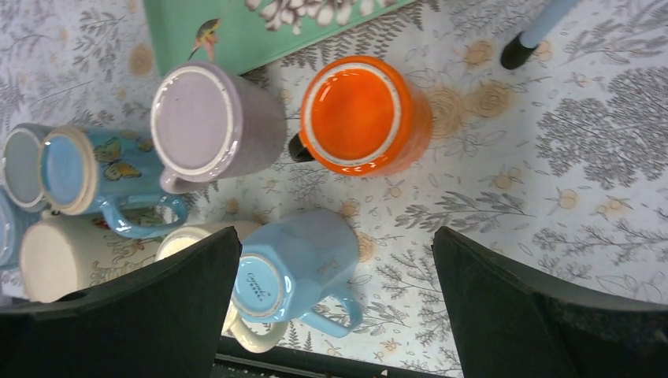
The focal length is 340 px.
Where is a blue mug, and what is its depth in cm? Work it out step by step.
Location: (101, 168)
Opposite edges: (109, 227), (116, 129)
Size in the image = √((116 − 109)² + (227 − 129)²) = 98 px
Actual size ≈ 9.6 cm
Depth = focal length × actual size / size in the image = 340 × 9.6 / 98 = 33.3 cm
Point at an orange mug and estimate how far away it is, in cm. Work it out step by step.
Location: (365, 133)
Opposite edges: (349, 175), (382, 60)
Size in the image = √((382 − 349)² + (175 − 60)²) = 120 px
Actual size ≈ 7.9 cm
Depth = focal length × actual size / size in the image = 340 × 7.9 / 120 = 22.4 cm
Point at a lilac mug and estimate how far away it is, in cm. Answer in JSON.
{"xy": [219, 126], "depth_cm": 27.6}
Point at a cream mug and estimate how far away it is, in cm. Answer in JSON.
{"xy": [258, 342], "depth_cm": 30.2}
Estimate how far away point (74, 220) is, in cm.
34.0
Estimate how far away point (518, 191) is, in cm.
27.2
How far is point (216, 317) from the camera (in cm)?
12.1
